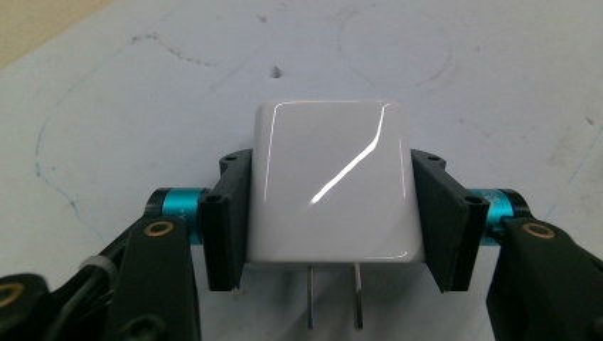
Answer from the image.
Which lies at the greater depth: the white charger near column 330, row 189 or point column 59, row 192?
Point column 59, row 192.
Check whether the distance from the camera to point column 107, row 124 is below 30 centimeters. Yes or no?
Yes.
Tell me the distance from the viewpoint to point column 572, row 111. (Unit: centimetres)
12.2 centimeters.
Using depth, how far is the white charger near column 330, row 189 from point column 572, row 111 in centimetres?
11.1 centimeters.
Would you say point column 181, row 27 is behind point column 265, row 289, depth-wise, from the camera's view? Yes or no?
Yes.
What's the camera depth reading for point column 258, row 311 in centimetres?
9.5 centimeters.
